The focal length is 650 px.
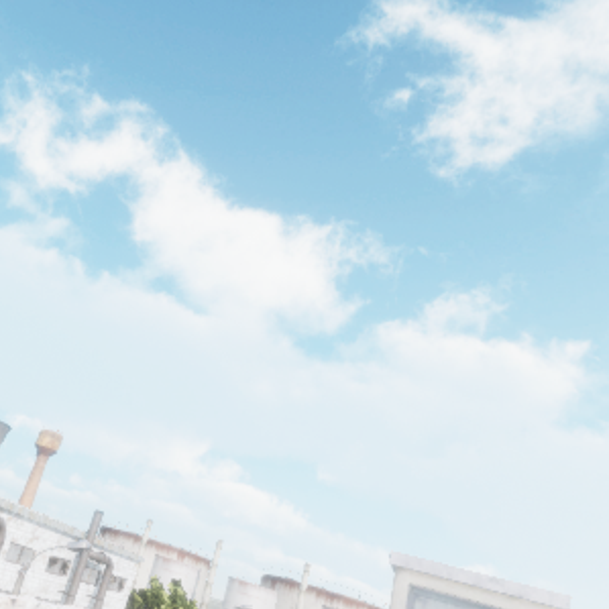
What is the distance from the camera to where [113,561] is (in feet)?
155

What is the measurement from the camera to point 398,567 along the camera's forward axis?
6.56 metres

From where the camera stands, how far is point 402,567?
6.53m

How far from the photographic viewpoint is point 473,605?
635cm

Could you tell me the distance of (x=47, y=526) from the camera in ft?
128

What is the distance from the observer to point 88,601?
44.4 m

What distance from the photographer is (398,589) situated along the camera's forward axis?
6.47 meters
